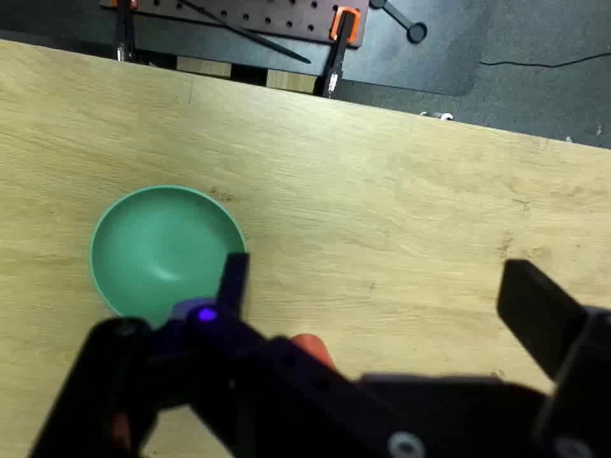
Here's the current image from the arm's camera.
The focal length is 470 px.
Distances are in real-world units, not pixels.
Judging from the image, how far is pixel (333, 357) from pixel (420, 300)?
12.5 cm

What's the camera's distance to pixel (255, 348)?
9.4 cm

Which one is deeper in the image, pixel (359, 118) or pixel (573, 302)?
pixel (359, 118)

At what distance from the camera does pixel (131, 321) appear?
10.8 cm

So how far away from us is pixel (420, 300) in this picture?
56.4 cm

